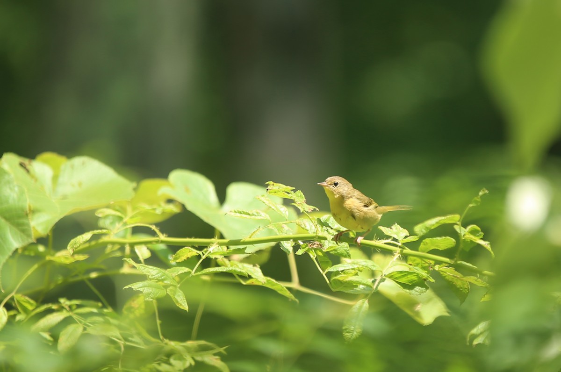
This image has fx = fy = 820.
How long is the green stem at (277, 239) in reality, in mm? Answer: 408 mm.
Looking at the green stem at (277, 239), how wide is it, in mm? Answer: 6 mm.
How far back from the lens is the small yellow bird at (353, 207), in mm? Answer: 1062 mm.
